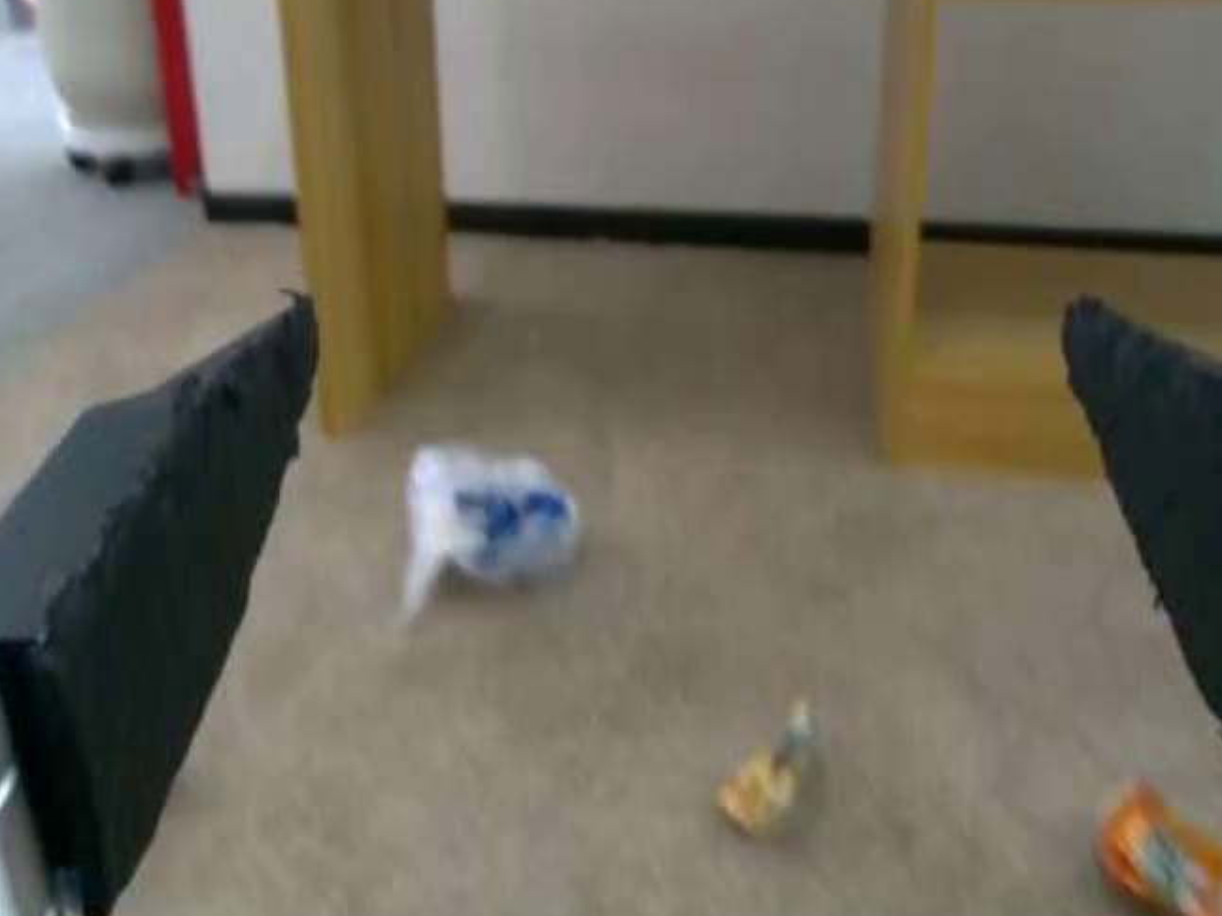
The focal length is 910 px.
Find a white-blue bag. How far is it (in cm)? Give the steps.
Location: (490, 520)
Endpoints: (407, 530), (578, 530)
Apparent size = 578 - 407 = 171 px
Physical size ≈ 15.9 cm
Depth = focal length · physical size / apparent size = 910 · 15.9 / 171 = 84.6 cm
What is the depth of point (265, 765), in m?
0.693
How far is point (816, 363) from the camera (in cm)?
121.9
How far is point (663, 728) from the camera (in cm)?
71.8
